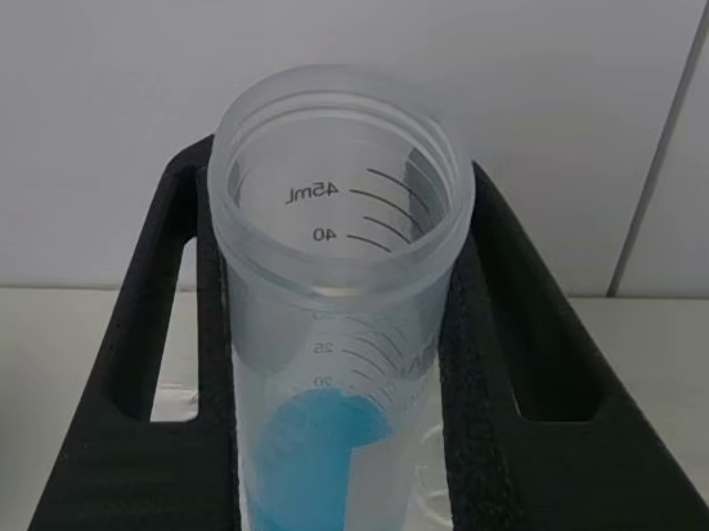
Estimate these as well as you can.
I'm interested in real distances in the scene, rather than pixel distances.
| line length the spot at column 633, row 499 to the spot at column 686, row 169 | 25.6 centimetres |
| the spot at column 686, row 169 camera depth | 30.5 centimetres |
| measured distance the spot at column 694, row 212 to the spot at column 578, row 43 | 9.3 centimetres |
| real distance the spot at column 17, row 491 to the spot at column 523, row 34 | 24.2 centimetres |
